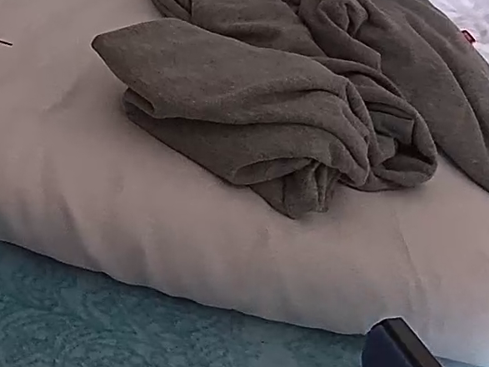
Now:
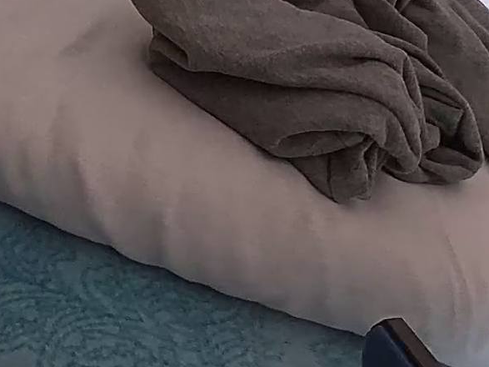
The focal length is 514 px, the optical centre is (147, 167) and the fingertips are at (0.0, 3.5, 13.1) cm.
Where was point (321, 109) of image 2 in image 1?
[268, 141]
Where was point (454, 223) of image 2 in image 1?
[410, 224]
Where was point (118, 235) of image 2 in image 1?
[106, 263]
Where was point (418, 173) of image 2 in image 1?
[374, 183]
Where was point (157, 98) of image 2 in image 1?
[130, 143]
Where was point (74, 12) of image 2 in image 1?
[57, 72]
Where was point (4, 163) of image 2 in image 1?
[6, 210]
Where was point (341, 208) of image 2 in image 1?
[296, 222]
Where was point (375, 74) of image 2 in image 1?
[316, 104]
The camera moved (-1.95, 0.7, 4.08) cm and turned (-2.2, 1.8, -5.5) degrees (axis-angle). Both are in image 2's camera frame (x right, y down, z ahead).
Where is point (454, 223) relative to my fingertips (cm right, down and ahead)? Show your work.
Same point in image 1: (410, 224)
Lens distortion: too large to triangulate
Estimated depth ≈ 23.0 cm
Right of the camera ≈ 15.9 cm
Down from the camera ≈ 2.9 cm
From the fingertips = (right, down, depth) − fingertips = (15.9, 2.9, 23.0) − (0.0, 3.5, 13.1) = (15.9, -0.6, 9.9) cm
Between the fingers? no
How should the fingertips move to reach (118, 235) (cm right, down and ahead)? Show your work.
Same point in image 1: (106, 263)
Lens distortion: small
With the camera's turn undone = (106, 263) rotated by (2.2, -1.8, 5.5) degrees = (82, 238)
Parallax in x = 82 − 118 = -36 px
Pixels from centre = 82 − 147 = -65 px
Depth = (focal length × move right − pixels from centre × move ahead) ÷ parallax = (514 × (-1.95) − (-65) × 4.08) ÷ (-36) = (-1002.3 − (-265.2)) ÷ (-36) = -737.1 ÷ (-36) = 20.5 cm
Right of the camera = (x − centre x) × depth ÷ focal length = (118 − 147) × 20.5 ÷ 514 = -1.2 cm
Down from the camera = (y − centre y) × depth ÷ focal length = (235 − 167) × 20.5 ÷ 514 = 2.7 cm
From the fingertips = (right, down, depth) − fingertips = (-1.2, 2.7, 20.5) − (0.0, 3.5, 13.1) = (-1.2, -0.8, 7.4) cm
Between the fingers? no
